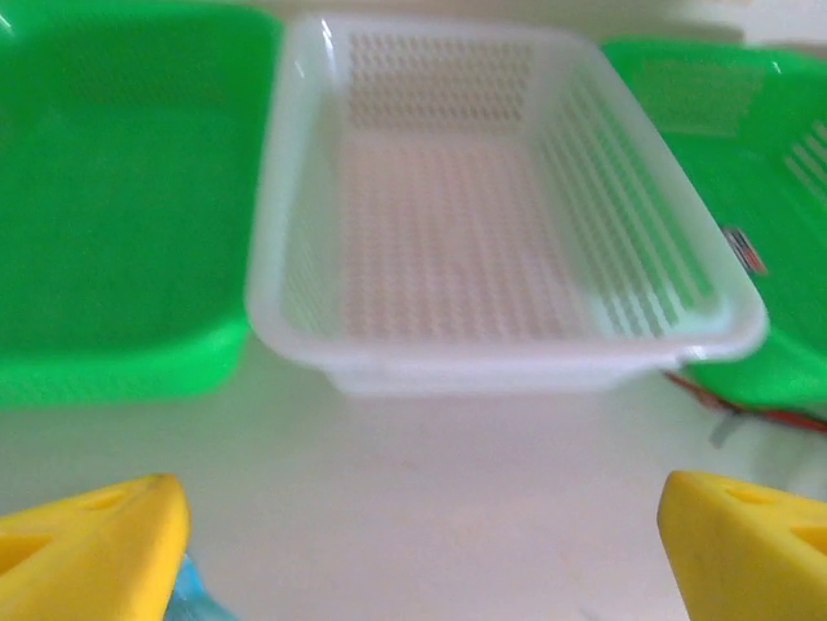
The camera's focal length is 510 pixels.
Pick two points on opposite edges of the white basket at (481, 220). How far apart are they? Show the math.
Real size: about 26.5 cm
Edge pixels: (260, 200), (711, 219)
Size in the image = sqrt((711 - 260)^2 + (219 - 200)^2) = 451 px
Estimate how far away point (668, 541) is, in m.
0.092
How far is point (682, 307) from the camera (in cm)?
30.5
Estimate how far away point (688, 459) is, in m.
0.321
